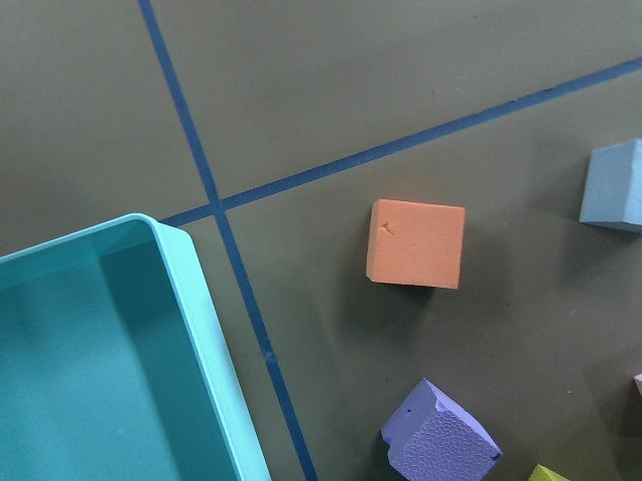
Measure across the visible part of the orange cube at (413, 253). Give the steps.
Actual span ≈ 5.8 cm
Edge pixels: (411, 284), (418, 204)
Apparent span = √((418 - 411)² + (284 - 204)²) = 80 px
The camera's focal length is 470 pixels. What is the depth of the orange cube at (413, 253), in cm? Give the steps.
Depth = focal length · actual span / apparent span = 470 · 5.8 / 80 = 34.1 cm
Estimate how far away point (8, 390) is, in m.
0.39
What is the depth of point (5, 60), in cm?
38.2
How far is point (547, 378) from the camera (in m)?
0.40
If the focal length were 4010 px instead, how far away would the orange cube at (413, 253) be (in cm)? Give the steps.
Depth = focal length · actual span / apparent span = 4010 · 5.8 / 80 = 290.7 cm
